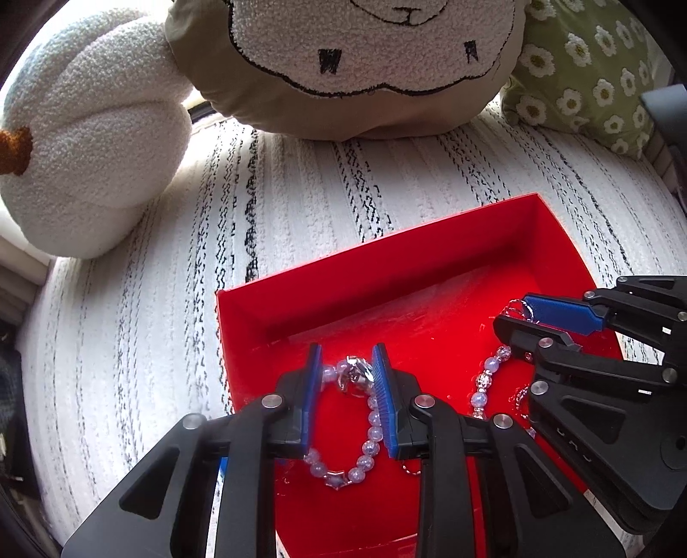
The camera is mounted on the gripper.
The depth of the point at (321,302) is 16 cm.
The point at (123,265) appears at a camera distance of 22 cm.
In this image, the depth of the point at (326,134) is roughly 22 cm.
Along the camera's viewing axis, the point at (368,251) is 13 cm out.
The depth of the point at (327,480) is 12 cm.
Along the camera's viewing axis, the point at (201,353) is 17 cm out.
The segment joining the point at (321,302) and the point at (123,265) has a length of 24 cm.
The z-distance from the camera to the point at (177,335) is 18 cm.
